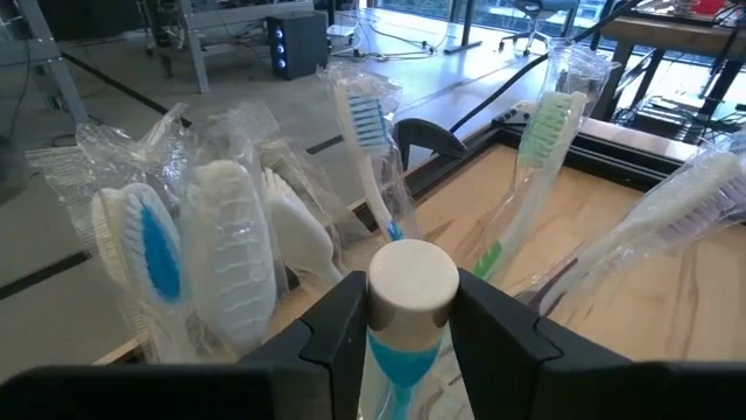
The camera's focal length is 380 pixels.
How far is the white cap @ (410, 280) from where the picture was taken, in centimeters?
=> 8.9
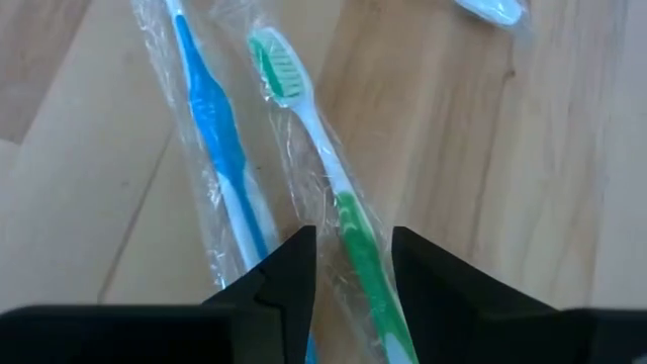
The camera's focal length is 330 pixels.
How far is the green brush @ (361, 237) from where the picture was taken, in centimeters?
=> 12.1
